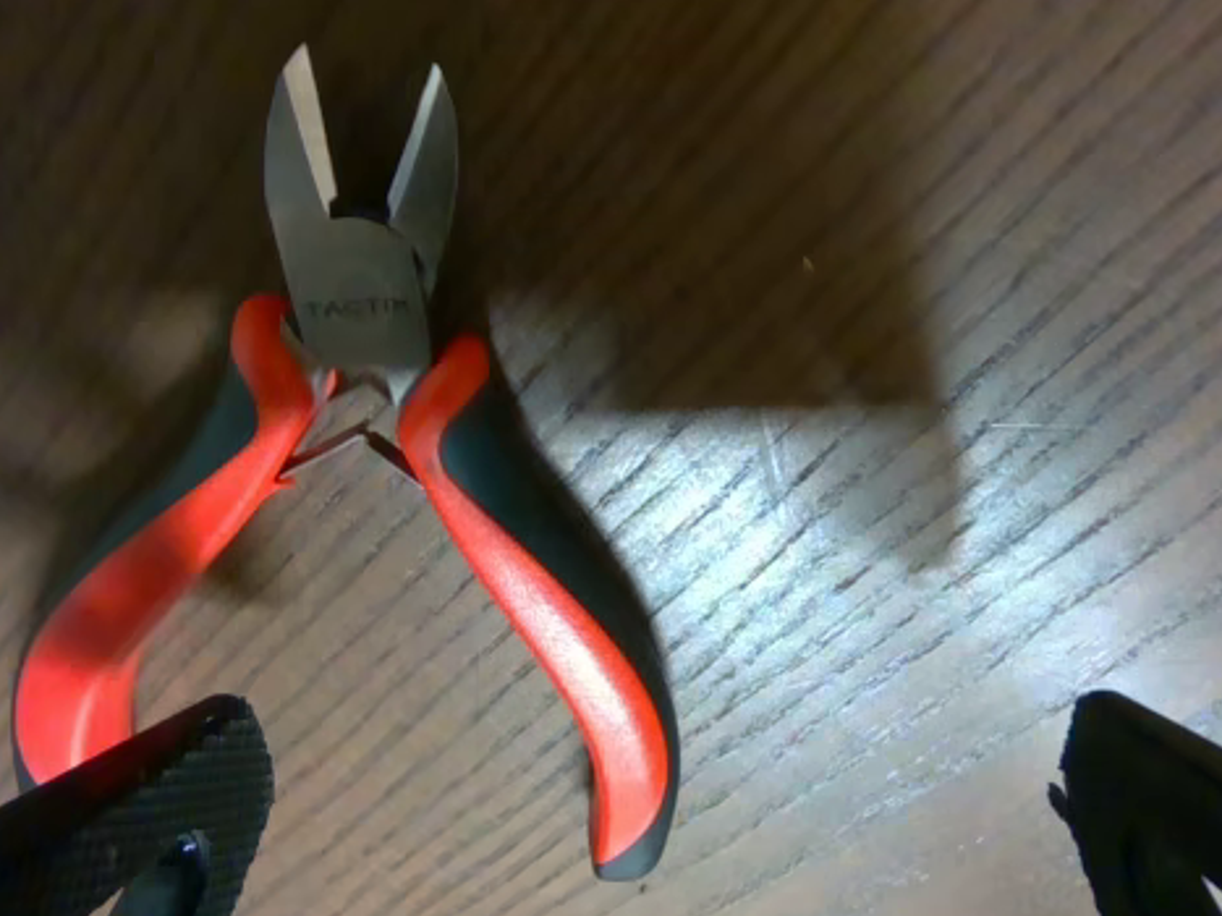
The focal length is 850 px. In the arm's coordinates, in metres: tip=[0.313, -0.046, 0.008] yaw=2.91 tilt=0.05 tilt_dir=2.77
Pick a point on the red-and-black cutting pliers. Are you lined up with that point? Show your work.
Red-and-black cutting pliers: pixel (362, 257)
Spot straight below the gripper: (643, 696)
Gap right in the picture ≈ -0.027 m
Gap up in the picture ≈ 0.054 m
Picture right, in the arm's axes = (cos(yaw), sin(yaw)) = (cos(2.91), sin(2.91)) = (-0.973, 0.230)
Picture up, in the arm's axes = (-sin(yaw), cos(yaw)) = (-0.230, -0.973)
Move = gap right × picture right + gap up × picture up = -0.027 × (-0.973, 0.230) + 0.054 × (-0.230, -0.973) = (0.014, -0.059) m
Target = tip + move = (0.313, -0.046) + (0.014, -0.059) = (0.327, -0.105) m
Distance to move = √(0.014² + (-0.059)²) = 0.061 m
Lined up (within 0.02 m)? 0.061 ≥ 0.02, so no
